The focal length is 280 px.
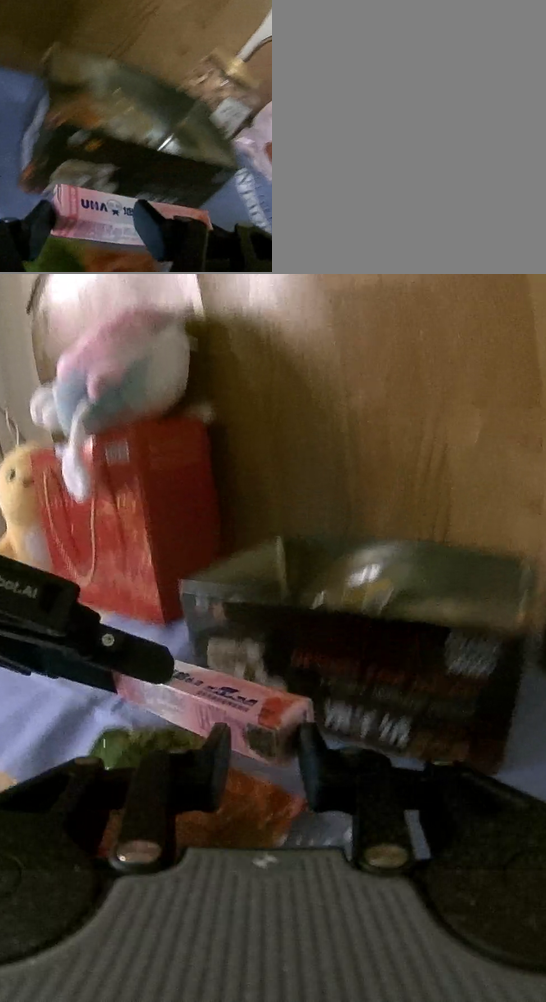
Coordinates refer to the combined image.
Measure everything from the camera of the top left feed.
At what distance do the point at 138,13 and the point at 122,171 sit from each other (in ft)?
0.750

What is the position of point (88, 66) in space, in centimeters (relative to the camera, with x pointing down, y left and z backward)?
(-7.2, 4.8, -28.0)

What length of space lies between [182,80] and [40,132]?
305 mm

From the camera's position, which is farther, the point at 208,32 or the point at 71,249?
the point at 208,32

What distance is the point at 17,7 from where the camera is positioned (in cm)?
29.0

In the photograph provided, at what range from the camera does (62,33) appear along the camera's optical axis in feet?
1.113

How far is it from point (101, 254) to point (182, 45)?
31.7cm

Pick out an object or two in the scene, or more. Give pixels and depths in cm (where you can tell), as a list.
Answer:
- long pink snack box (121, 216)
- dark open box (129, 146): 20.6 cm

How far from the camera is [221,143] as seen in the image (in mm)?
299

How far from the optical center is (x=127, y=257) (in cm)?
21.7

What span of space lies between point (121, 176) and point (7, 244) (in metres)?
0.155

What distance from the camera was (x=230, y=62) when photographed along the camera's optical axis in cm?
36.3

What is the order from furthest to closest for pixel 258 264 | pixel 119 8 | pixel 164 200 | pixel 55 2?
pixel 119 8, pixel 55 2, pixel 164 200, pixel 258 264

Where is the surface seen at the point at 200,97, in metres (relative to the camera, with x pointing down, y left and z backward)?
(-0.054, -0.092, -0.384)

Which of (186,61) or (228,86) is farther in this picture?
(186,61)

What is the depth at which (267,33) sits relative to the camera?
1.378ft

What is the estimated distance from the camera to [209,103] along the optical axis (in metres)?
0.376

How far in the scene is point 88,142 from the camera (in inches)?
7.59
